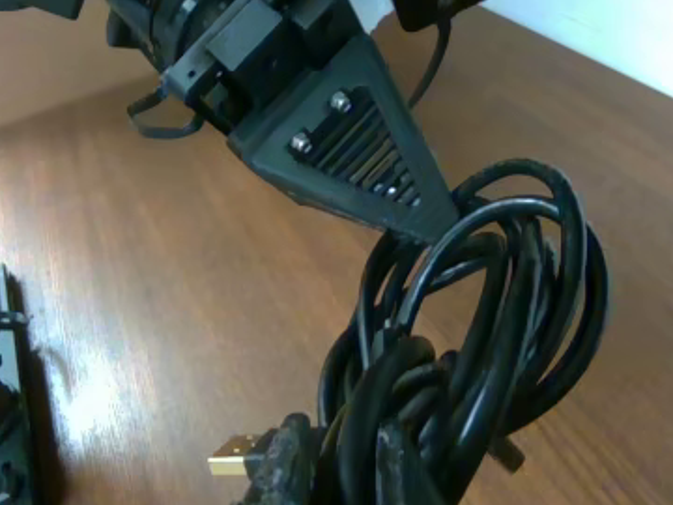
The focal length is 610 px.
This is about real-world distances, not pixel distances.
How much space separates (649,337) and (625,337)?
1.8cm

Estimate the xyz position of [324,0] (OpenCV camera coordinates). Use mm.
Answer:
(-4, -88, 210)

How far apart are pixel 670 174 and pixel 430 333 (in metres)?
0.316

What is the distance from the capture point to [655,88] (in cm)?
71.8

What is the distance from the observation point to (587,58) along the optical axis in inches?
31.03

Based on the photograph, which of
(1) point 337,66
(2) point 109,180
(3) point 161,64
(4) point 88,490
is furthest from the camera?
(2) point 109,180

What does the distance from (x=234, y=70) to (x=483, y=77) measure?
0.646m

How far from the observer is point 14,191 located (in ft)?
2.460

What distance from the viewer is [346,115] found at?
224 mm

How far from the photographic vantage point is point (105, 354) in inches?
21.35

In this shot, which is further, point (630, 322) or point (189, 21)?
point (630, 322)

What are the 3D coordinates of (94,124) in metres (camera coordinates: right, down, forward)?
(-0.334, -0.178, 0.842)

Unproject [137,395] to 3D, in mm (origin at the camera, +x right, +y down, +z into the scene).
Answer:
(-162, 116, 506)

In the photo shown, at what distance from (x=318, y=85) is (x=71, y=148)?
0.677 metres

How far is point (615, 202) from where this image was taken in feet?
1.921

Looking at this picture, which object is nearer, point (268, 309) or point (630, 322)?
point (630, 322)

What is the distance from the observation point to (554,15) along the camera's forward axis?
0.820m

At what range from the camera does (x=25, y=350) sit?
1.832 feet

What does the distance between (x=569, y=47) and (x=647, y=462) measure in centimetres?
60.3

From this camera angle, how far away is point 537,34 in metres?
0.855

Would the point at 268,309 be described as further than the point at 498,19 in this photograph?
No

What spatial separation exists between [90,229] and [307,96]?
1.707 ft

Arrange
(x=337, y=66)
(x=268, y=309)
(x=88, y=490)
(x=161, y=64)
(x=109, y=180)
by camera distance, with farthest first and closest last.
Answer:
(x=109, y=180), (x=268, y=309), (x=88, y=490), (x=161, y=64), (x=337, y=66)
